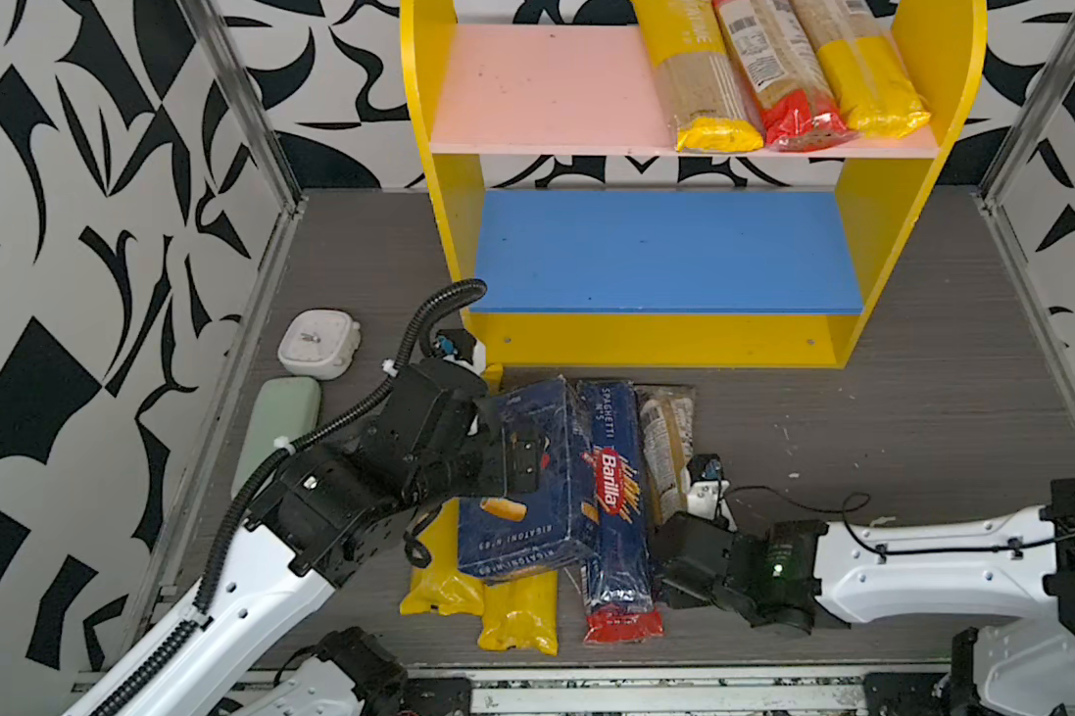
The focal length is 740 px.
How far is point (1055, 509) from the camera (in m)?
0.474
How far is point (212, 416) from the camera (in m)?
1.032
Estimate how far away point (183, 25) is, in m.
1.000
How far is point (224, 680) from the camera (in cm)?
44.7
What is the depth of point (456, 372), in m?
0.574
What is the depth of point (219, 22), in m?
1.021
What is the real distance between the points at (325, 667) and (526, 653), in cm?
22.9
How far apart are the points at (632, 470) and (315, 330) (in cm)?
48.0
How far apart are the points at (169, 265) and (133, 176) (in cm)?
12.6
